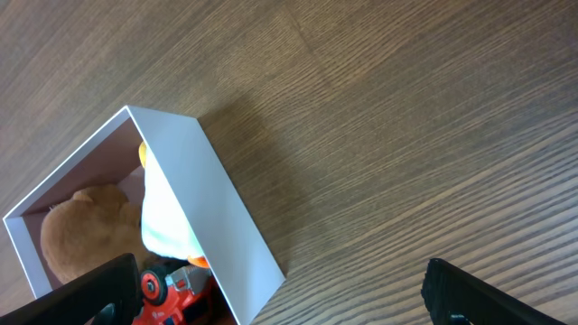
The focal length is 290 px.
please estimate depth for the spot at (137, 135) approximately 10.9 inches
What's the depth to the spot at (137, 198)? approximately 13.5 inches
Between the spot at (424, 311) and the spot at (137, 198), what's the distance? approximately 12.5 inches
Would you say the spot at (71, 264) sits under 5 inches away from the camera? no
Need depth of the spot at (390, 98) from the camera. approximately 9.9 inches
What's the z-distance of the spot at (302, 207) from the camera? approximately 11.0 inches
